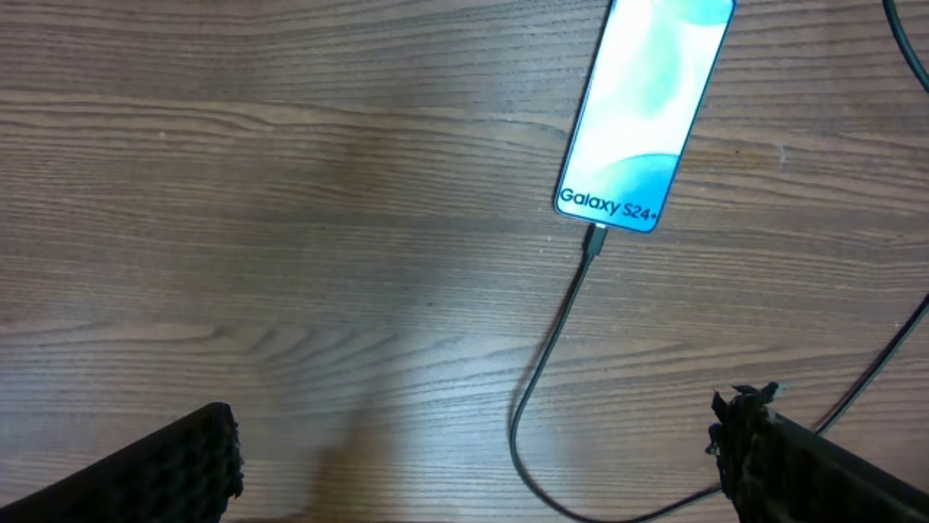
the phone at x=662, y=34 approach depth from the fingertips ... 10.1 inches
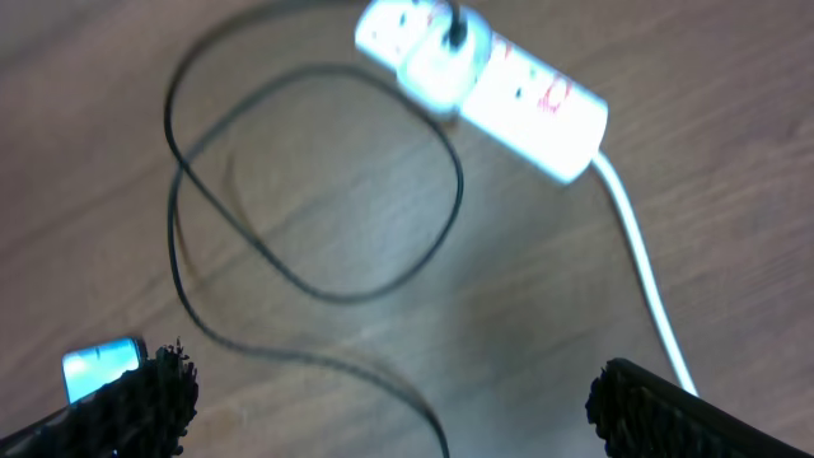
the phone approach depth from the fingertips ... 7.8 inches
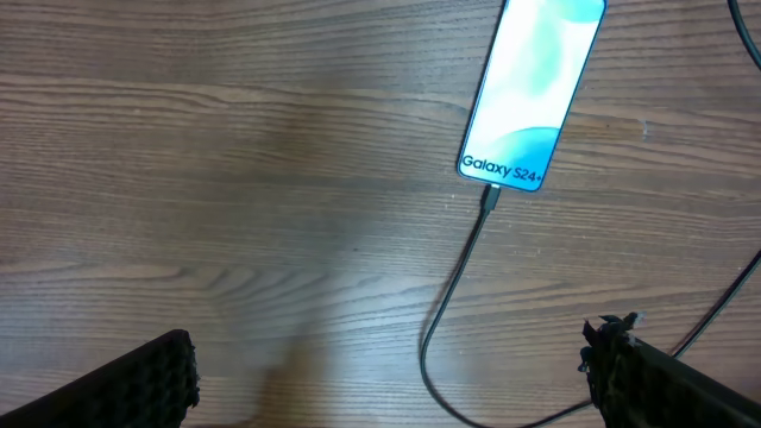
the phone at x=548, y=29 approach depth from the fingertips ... 10.1 inches
